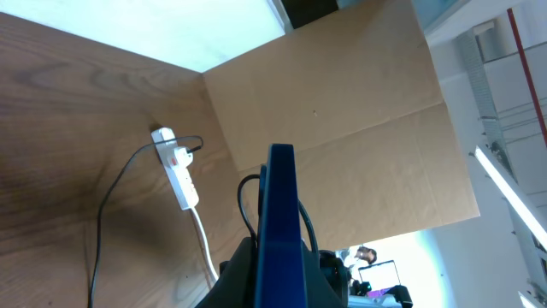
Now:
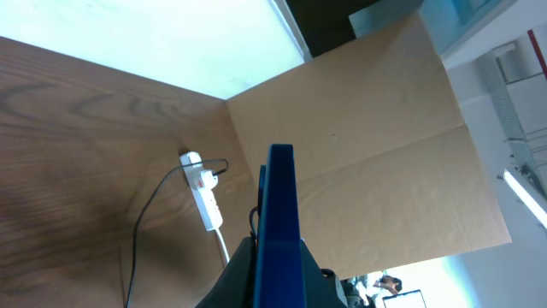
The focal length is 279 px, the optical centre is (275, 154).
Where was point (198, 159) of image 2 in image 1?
[171, 136]
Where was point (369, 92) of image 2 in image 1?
[351, 67]
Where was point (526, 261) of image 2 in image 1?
[488, 231]
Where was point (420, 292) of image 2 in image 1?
[393, 262]
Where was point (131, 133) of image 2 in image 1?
[94, 107]
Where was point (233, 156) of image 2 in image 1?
[210, 132]
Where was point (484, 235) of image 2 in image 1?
[455, 210]
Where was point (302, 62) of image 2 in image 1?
[282, 33]
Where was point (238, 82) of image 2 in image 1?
[215, 54]
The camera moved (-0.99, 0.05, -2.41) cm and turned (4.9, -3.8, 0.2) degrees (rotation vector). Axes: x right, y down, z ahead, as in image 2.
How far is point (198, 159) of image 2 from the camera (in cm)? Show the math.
In image 1: (171, 136)
Lens distortion: small
Corrected for the turn = (171, 136) rotated by (-4.9, 3.8, -0.2) degrees = (192, 160)
Disparity in x = 192 - 198 = -6 px, too small to triangulate
Depth ≈ 73.9 cm
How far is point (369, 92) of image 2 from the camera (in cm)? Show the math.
In image 1: (351, 67)
Lens distortion: small
Corrected for the turn = (351, 67) rotated by (-4.9, 3.8, -0.2) degrees = (369, 91)
Disparity in y = 91 - 92 = -1 px, too small to triangulate
Depth ≈ 96.0 cm
